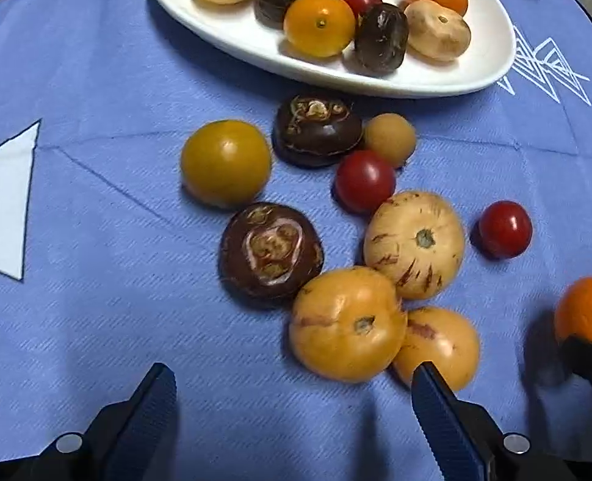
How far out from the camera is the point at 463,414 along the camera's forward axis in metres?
0.08

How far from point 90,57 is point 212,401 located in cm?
20.5

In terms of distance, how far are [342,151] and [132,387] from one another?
0.448 feet

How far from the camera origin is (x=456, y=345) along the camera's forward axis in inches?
5.36

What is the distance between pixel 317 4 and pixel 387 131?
76 millimetres

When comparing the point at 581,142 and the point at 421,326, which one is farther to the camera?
the point at 581,142

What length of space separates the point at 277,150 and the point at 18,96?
6.50 inches

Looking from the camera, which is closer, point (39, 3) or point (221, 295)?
point (221, 295)

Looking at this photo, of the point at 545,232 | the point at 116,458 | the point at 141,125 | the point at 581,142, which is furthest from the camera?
the point at 581,142

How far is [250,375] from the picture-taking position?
14.5 cm

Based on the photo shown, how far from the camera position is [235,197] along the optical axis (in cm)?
14.7

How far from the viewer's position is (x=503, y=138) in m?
0.21

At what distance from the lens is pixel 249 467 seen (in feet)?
0.43

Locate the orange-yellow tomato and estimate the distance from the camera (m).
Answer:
(347, 325), 0.125 m

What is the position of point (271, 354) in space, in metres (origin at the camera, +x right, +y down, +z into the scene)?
(-0.010, 0.047, 0.149)

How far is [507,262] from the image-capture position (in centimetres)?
18.4

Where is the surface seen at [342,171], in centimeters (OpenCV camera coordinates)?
(2.0, -3.1, 16.3)

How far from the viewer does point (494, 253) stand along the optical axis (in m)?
0.17
